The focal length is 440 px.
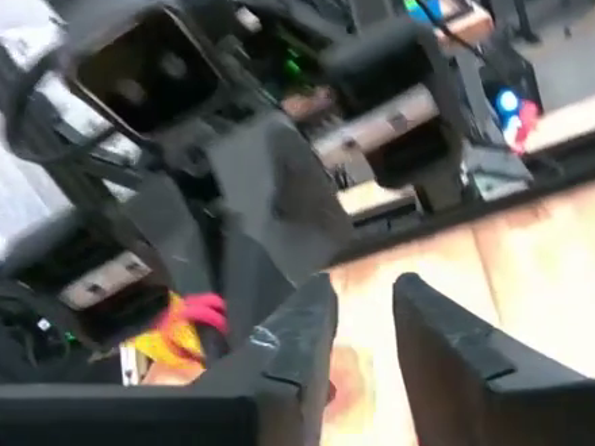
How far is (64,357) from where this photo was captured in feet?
2.149

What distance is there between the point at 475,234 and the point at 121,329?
1.104ft

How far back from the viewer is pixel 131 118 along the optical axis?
164mm

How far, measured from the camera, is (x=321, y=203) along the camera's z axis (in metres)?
0.159

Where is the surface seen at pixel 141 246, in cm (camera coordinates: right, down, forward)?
(-5.6, 0.8, 16.3)

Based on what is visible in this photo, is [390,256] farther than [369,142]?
Yes

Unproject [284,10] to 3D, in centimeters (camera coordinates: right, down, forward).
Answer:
(-0.7, -11.6, 23.9)

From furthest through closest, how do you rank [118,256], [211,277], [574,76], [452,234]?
1. [574,76]
2. [452,234]
3. [118,256]
4. [211,277]

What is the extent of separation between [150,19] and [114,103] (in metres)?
0.032

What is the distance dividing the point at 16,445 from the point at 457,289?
0.371 m

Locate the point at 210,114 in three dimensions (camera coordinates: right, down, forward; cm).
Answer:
(-3.3, -4.1, 16.8)

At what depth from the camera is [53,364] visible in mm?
648

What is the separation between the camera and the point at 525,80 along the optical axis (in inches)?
73.37

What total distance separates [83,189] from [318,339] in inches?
19.14

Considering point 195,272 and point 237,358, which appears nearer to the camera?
point 237,358

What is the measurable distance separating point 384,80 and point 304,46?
0.363ft

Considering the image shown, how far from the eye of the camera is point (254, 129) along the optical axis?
0.486ft

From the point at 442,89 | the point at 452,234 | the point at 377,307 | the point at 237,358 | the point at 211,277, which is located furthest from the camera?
the point at 452,234

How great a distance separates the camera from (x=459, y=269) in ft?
1.276

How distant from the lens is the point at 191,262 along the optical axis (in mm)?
138

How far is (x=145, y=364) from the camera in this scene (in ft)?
1.637

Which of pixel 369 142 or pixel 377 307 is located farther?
pixel 377 307

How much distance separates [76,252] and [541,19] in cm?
422.1
